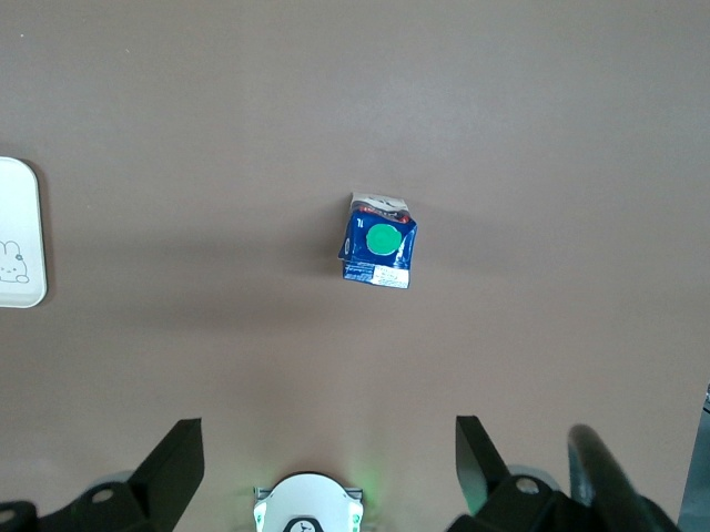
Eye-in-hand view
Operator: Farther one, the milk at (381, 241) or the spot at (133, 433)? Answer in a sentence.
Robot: Of the milk at (381, 241) and the spot at (133, 433), the more remote from the camera is the spot at (133, 433).
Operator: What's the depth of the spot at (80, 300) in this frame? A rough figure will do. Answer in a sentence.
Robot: The distance from the camera to the spot at (80, 300) is 65 cm.
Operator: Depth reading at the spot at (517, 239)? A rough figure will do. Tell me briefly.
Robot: The spot at (517, 239) sits 65 cm from the camera.
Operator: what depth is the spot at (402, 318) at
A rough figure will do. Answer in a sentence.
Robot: Measured from the camera, the spot at (402, 318) is 68 cm away.
